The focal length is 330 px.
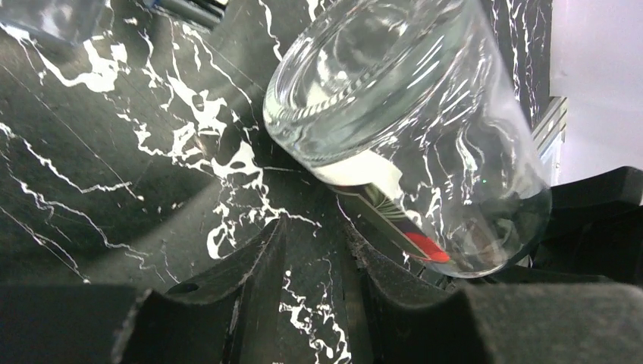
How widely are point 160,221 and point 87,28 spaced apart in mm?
96

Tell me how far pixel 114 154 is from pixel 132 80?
36 mm

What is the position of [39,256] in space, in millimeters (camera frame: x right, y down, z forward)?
(-125, 32, 146)

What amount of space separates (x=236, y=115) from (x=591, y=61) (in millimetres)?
576

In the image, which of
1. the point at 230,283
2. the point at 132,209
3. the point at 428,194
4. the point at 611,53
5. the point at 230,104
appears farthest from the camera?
the point at 611,53

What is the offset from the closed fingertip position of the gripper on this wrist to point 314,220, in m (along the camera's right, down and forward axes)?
(0.001, 0.009, 0.101)

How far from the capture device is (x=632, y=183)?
6.61 inches

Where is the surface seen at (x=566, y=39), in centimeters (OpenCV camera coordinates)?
(38.4, -22.4, 49.5)

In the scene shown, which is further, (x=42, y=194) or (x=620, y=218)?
(x=620, y=218)

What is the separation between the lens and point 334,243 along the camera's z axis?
0.27 m

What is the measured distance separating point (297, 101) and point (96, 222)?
115 millimetres

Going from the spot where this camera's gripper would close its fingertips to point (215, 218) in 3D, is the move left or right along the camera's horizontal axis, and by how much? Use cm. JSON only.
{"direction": "left", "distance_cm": 5.8}

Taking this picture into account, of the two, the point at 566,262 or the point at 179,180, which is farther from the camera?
the point at 566,262

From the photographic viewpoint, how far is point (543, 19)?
0.44 metres

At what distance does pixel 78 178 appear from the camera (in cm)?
14.9

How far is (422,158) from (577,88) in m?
0.58

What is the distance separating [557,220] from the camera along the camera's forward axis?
205 mm

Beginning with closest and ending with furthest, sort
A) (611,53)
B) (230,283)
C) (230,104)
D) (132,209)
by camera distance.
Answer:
1. (230,283)
2. (132,209)
3. (230,104)
4. (611,53)

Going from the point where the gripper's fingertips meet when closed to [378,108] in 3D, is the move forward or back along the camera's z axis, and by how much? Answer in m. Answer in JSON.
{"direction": "back", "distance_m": 0.034}

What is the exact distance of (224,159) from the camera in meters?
0.19

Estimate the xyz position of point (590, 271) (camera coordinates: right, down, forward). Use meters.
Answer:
(0.152, 0.048, 0.179)

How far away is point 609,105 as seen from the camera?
515mm

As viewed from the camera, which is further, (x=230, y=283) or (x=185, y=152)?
(x=185, y=152)

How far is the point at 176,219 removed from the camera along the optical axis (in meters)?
0.18

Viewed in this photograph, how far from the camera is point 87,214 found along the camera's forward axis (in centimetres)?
15.5

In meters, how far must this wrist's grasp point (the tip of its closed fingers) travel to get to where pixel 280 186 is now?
0.08
